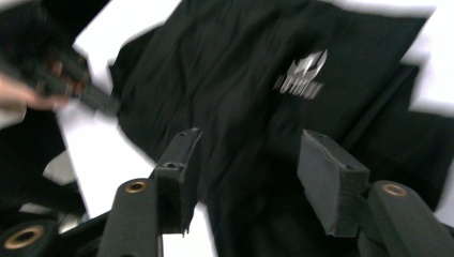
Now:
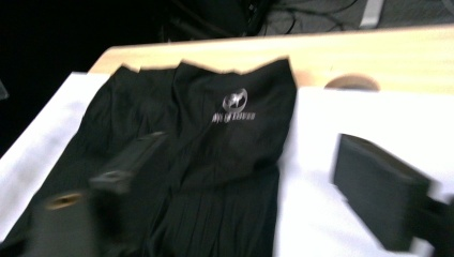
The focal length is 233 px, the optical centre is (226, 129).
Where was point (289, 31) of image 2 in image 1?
out of view
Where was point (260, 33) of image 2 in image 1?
out of view
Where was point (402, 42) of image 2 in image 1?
out of view
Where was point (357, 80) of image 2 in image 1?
out of view
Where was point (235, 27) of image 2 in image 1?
out of view
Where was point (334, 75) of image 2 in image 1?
out of view
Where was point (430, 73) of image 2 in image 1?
out of view
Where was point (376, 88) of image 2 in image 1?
out of view
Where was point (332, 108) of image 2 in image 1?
out of view
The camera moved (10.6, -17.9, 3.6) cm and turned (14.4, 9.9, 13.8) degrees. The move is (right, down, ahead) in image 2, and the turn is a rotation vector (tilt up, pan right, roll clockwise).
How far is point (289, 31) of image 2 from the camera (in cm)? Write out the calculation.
Same point in image 1: out of view, so can't triangulate
Depth ≈ 128.3 cm
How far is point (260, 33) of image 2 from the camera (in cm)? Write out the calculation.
Same point in image 1: out of view, so can't triangulate
Depth ≈ 138.9 cm
